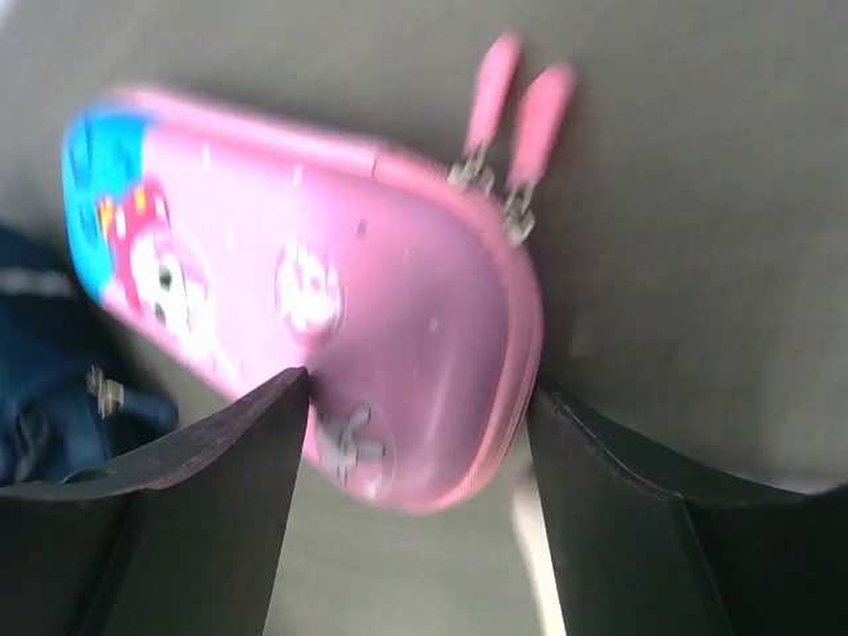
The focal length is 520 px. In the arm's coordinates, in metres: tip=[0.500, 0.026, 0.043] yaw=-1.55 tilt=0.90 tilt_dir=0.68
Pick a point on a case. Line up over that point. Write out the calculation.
Case: at (331, 265)
Going straight down, the gripper lands at: (416, 379)
Offset right in the image ≈ -0.008 m
Offset up in the image ≈ 0.034 m
Image right, in the arm's axes = (cos(yaw), sin(yaw)) = (cos(-1.55), sin(-1.55)) = (0.021, -1.000)
Image up, in the arm's axes = (-sin(yaw), cos(yaw)) = (1.000, 0.021)
Move = offset right * image right + offset up * image up = -0.008 * (0.021, -1.000) + 0.034 * (1.000, 0.021) = (0.034, 0.009) m
Target = tip + move = (0.500, 0.026) + (0.034, 0.009) = (0.534, 0.035) m
Length of the move = sqrt(0.034^2 + 0.009^2) = 0.035 m
Lined up already (within 0.02 m)? 0.035 >= 0.02, so no
